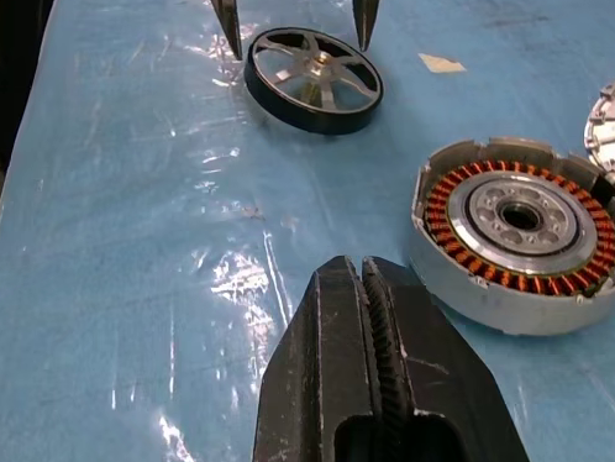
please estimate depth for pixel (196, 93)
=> 12.5 in.
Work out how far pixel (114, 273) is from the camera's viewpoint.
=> 8.9 in.
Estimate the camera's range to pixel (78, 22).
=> 15.4 in.
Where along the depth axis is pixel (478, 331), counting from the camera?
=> 7.7 in.
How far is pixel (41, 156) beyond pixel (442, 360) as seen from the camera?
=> 8.5 in.
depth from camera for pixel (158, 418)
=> 7.1 in.
